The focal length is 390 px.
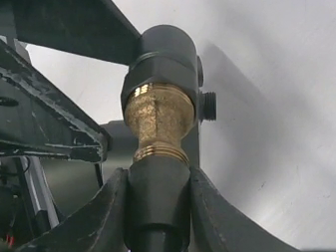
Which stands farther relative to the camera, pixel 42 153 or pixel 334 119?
pixel 334 119

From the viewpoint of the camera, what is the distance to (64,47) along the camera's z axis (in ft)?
0.616

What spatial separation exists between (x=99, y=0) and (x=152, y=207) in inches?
3.97

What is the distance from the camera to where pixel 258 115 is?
0.266 meters

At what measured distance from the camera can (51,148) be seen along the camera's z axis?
13.8 centimetres

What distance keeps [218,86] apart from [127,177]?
0.600 ft

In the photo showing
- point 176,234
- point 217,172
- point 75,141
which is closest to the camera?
point 176,234

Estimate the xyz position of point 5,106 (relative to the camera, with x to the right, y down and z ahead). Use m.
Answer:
(-0.054, -0.007, 0.128)

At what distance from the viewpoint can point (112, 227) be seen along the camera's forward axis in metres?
0.092

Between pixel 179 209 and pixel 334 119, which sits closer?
pixel 179 209

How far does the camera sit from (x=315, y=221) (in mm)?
220

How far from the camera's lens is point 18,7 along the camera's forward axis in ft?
0.583

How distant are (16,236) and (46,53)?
0.249 metres

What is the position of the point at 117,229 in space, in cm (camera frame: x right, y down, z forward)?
(-1.3, 2.6, 9.8)

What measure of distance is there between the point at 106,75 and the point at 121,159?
23.1cm

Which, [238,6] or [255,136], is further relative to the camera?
[238,6]

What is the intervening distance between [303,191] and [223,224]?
0.514 feet

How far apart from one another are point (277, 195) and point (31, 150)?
159 millimetres

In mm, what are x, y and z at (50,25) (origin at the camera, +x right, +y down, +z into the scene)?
(-55, -47, 181)

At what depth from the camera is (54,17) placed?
7.01 inches

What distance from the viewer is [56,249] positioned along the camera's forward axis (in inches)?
2.94

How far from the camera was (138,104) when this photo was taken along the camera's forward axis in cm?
14.3

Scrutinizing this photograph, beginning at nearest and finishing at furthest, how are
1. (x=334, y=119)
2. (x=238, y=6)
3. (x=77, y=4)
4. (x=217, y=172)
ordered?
(x=77, y=4) < (x=334, y=119) < (x=217, y=172) < (x=238, y=6)
